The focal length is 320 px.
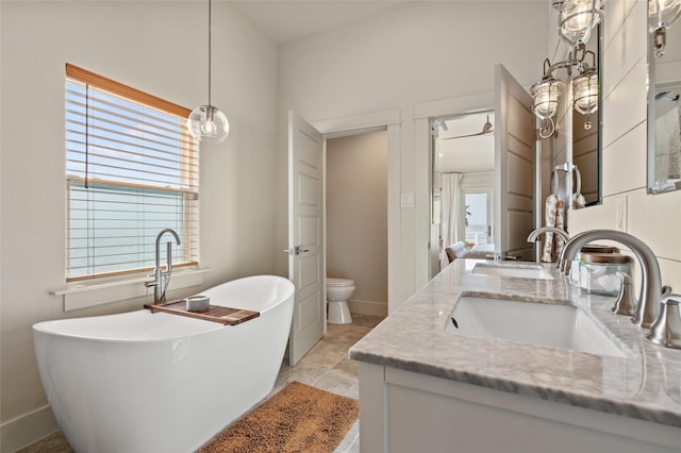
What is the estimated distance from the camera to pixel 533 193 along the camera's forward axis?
2523mm

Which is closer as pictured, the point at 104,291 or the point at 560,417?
the point at 560,417

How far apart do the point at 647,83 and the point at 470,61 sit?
1.88 metres

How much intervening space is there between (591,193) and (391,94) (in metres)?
1.88

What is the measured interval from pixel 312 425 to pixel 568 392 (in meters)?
1.63

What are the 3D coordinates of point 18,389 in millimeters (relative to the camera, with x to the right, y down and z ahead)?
(-1609, 816, 1575)

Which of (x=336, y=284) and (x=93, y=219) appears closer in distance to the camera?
(x=93, y=219)

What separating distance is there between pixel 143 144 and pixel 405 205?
6.75 feet

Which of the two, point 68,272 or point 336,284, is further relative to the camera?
point 336,284

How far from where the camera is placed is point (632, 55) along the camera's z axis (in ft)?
3.35

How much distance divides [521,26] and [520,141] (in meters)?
0.89

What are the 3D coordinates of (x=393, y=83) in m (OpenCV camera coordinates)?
(0.47, -1.28, 2.83)

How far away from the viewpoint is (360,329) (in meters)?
3.36

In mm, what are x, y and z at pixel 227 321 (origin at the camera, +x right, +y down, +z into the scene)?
(-602, 506, 1673)

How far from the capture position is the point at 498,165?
6.40 ft

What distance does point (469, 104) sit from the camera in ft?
8.25

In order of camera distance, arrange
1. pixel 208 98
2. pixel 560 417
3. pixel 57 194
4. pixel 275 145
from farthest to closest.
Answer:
pixel 275 145 > pixel 208 98 > pixel 57 194 > pixel 560 417

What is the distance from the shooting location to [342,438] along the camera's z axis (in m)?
1.64

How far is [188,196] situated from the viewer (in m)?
2.46

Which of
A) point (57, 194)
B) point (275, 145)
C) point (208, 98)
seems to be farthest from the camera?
point (275, 145)

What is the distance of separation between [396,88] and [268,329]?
2266 millimetres

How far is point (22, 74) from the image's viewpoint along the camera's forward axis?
1.58 metres

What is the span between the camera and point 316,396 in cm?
204
